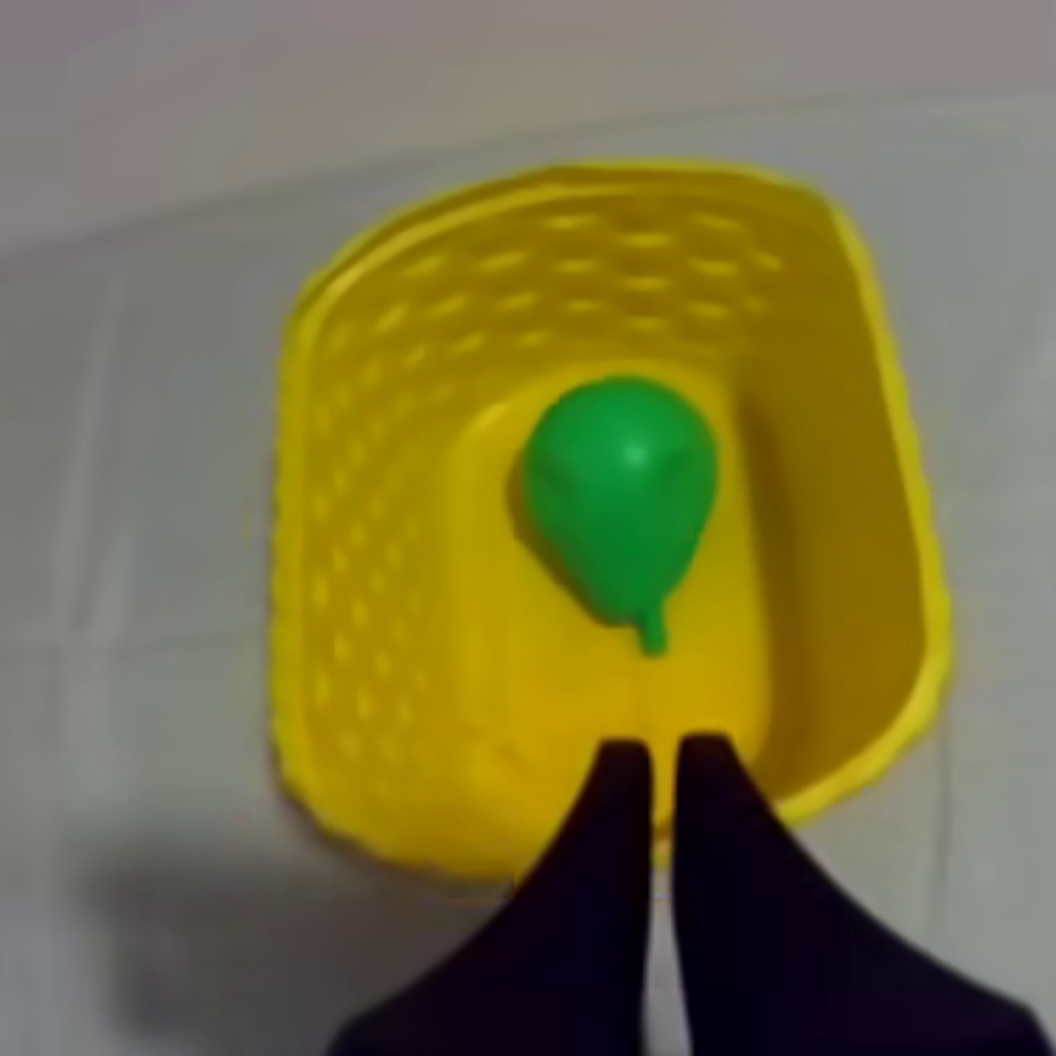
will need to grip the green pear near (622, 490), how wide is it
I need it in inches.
About 2.8 in.
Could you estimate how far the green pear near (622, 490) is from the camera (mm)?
About 372 mm.
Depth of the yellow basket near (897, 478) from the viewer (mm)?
307 mm or so.
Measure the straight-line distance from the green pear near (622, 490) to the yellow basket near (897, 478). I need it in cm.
Looks like 10.3 cm.
